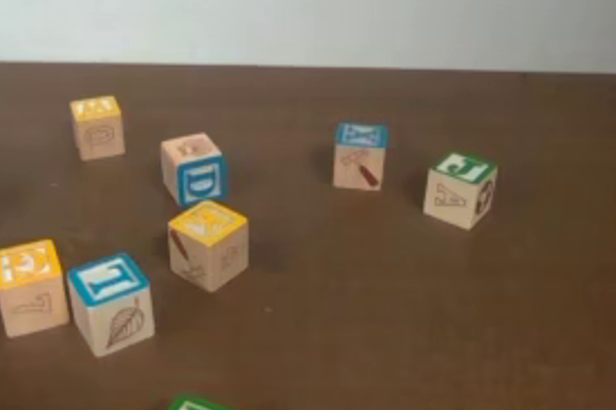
To pick up the cube located at (x=110, y=294), how wide is it across?
0.034 meters
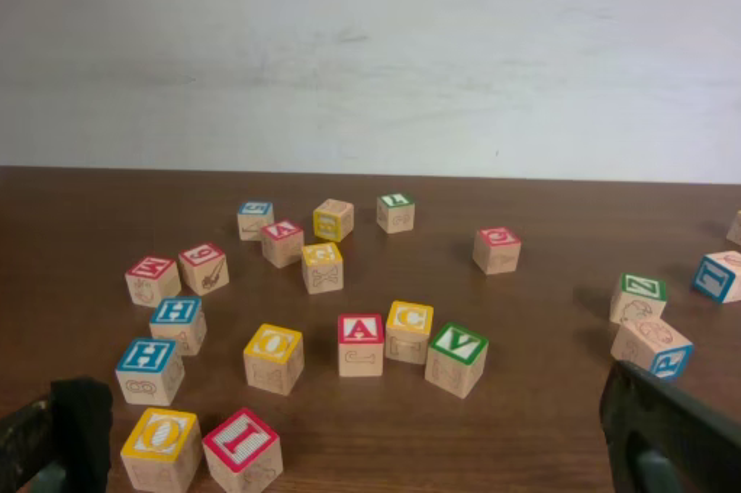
To pick up the yellow corner block located at (x=161, y=429), how wide is it across?
0.031 meters
